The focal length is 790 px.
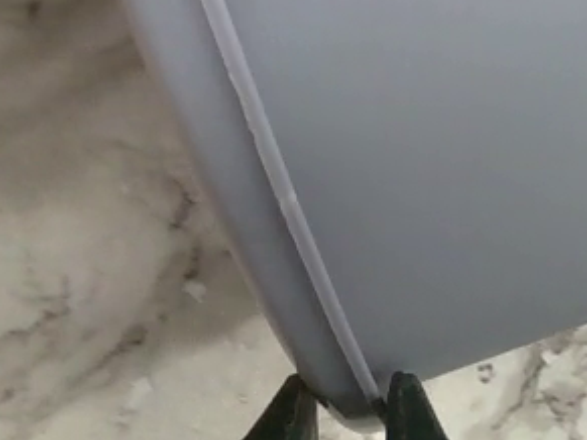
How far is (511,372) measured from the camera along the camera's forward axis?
343 millimetres

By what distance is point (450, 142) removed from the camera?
0.137 meters

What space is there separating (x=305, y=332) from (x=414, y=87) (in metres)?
0.047

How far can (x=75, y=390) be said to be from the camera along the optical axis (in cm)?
27.7

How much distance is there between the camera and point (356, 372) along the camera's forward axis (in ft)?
0.480

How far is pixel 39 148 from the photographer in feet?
0.931

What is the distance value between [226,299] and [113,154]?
0.215 feet

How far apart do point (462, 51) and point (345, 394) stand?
0.066 meters

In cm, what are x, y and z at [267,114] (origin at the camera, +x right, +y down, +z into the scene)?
(-0.4, -1.6, 12.6)

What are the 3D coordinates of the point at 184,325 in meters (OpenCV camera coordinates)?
(-0.039, 0.039, 0.293)

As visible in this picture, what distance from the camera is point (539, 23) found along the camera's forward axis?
5.19 inches

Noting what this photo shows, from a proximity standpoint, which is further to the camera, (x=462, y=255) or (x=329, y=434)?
(x=329, y=434)

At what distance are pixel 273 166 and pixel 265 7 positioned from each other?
0.024 meters

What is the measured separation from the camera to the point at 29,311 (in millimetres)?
275

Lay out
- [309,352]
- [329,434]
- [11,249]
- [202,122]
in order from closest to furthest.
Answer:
[202,122], [309,352], [11,249], [329,434]

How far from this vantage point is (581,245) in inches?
6.09

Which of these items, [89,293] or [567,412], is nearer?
[89,293]

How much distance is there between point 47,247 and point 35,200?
16mm

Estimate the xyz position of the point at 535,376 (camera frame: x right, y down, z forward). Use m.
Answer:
(0.110, 0.071, 0.347)

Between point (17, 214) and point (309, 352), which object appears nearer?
point (309, 352)

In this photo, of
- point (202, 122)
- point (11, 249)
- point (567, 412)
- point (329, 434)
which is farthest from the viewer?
point (567, 412)

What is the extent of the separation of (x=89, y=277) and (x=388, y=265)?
0.542ft

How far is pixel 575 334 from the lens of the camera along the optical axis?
0.359 m
